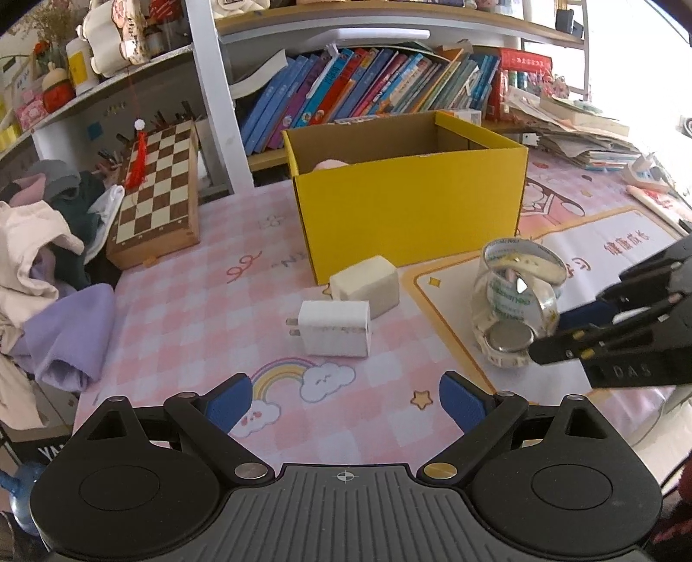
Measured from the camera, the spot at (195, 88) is 60.4 centimetres away.
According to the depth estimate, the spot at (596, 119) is 45.6 centimetres from the camera.
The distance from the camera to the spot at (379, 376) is 23.7 centimetres.
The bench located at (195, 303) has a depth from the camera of 32.6 centimetres.
